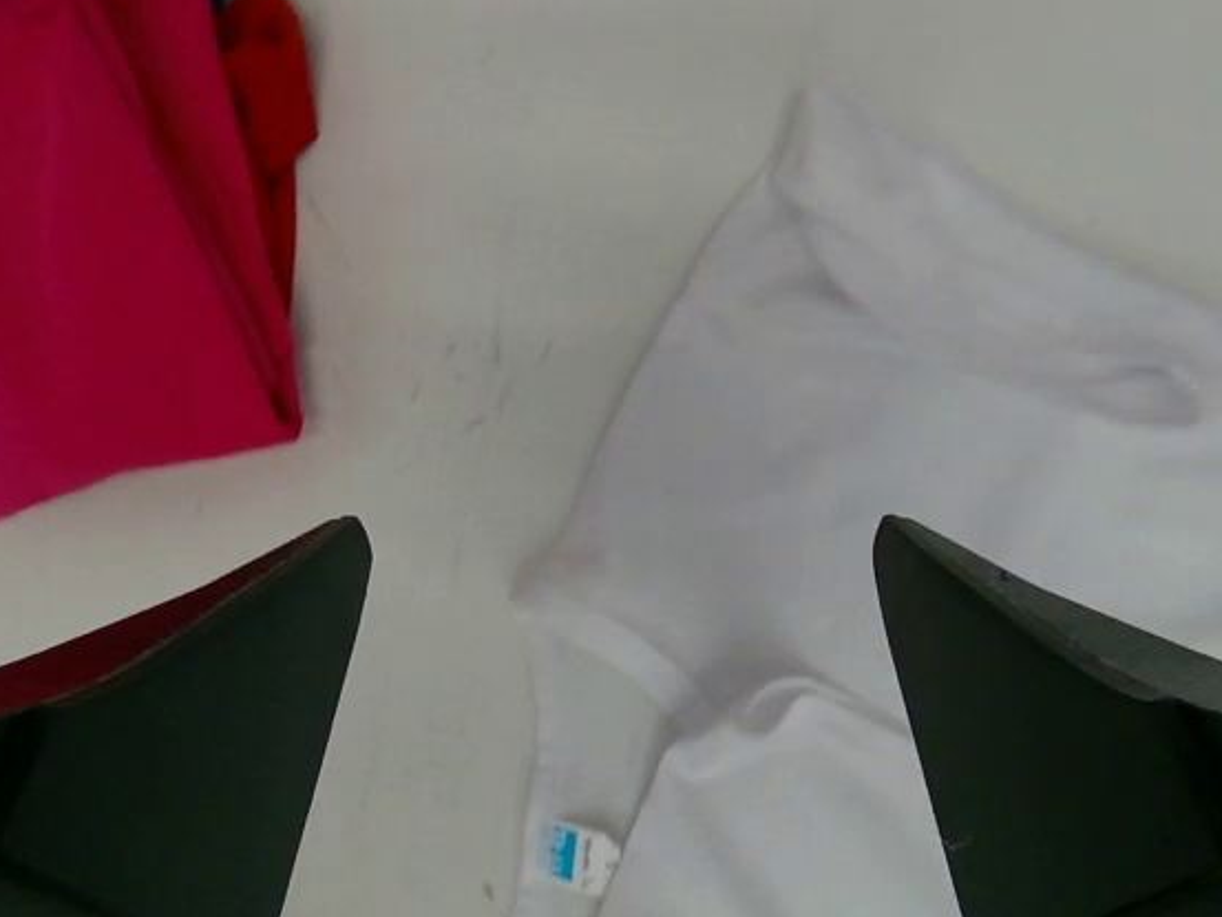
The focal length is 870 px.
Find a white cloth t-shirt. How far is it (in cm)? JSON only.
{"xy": [911, 491], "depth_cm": 29.1}
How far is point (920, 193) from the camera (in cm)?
29.3
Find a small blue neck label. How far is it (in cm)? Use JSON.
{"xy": [566, 856], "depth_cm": 31.8}
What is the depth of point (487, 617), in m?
0.331
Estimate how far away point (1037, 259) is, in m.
0.283
